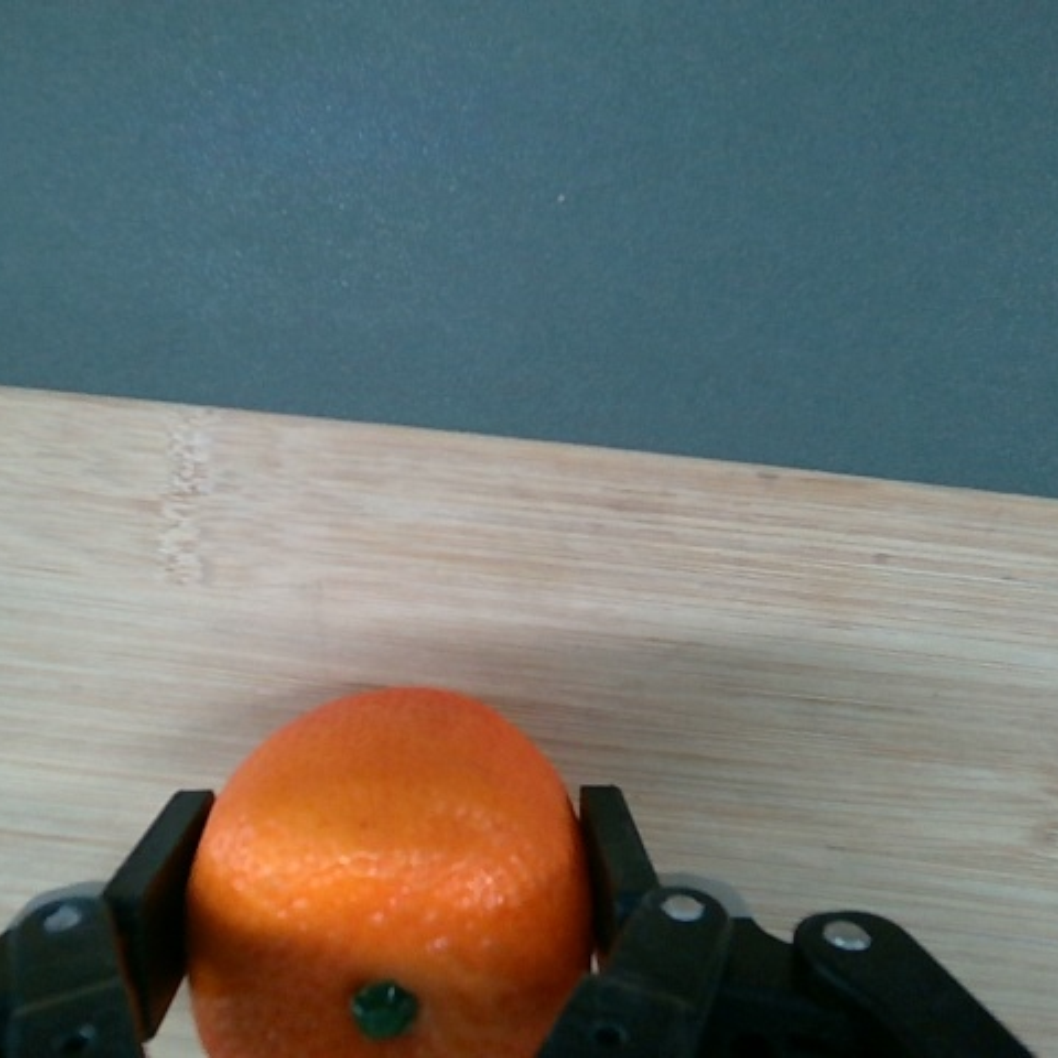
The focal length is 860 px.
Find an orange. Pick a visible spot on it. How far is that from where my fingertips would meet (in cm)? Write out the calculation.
Where the fingertips would meet: at (400, 861), depth: about 16.4 cm
Orange: at (391, 880), depth: about 11.6 cm
Ahead = object depth - fingertip depth = 11.6 - 16.4 = -4.8 cm
Right of the fingertips: about 0.2 cm
Down from the fingertips: about -1.5 cm
Total distance = sqrt(ahead^2 + right^2 + down^2) = sqrt((-4.8)^2 + 0.2^2 + (-1.5)^2) = 5.0 cm
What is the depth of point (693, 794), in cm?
16.8
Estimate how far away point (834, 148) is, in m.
0.168
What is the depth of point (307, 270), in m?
0.175
